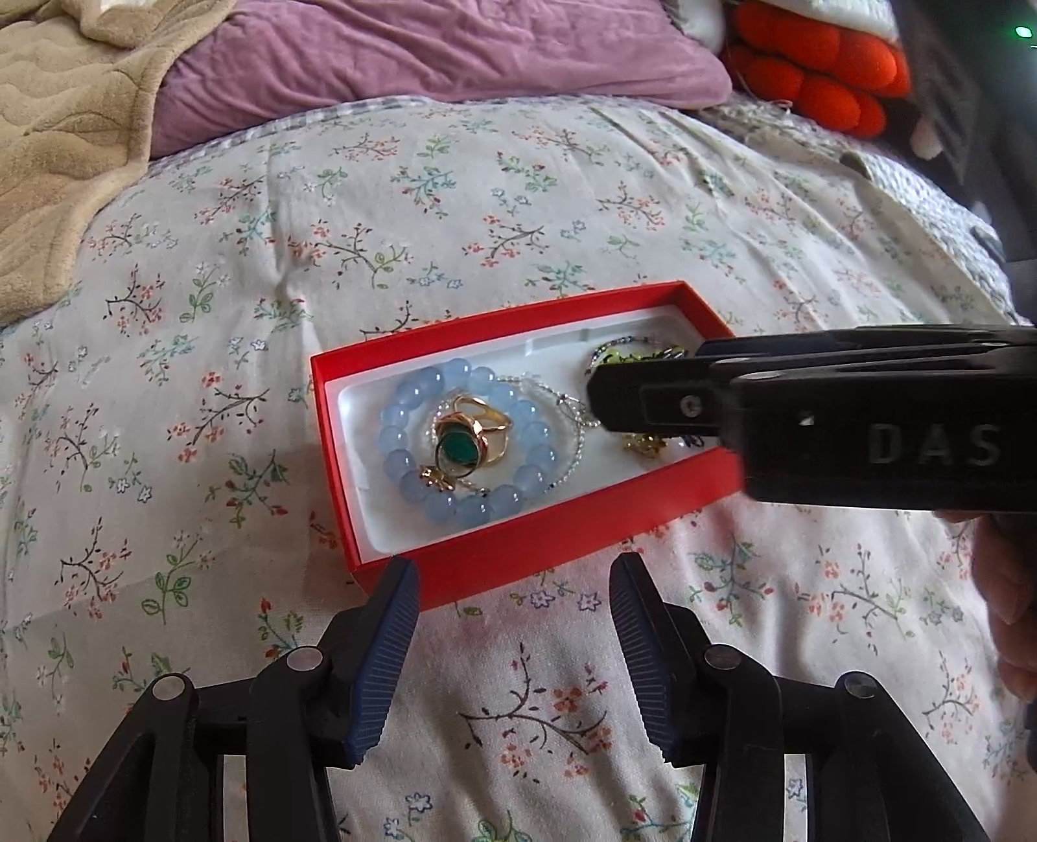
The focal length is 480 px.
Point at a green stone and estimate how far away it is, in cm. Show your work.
Position in the image: (459, 442)
Edges: (459, 424), (459, 464)
Size in pixels = 464 - 424 = 40 px
Actual size: about 1.4 cm
Depth = focal length * actual size / size in pixels = 480 * 1.4 / 40 = 16.8 cm
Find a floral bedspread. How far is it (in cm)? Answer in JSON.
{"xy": [167, 510], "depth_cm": 17.8}
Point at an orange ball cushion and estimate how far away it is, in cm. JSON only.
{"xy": [829, 103], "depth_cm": 53.2}
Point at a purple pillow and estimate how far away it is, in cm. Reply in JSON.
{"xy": [275, 59], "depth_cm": 35.9}
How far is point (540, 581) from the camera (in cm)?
18.6
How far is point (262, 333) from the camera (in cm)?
24.4
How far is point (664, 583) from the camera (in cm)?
18.5
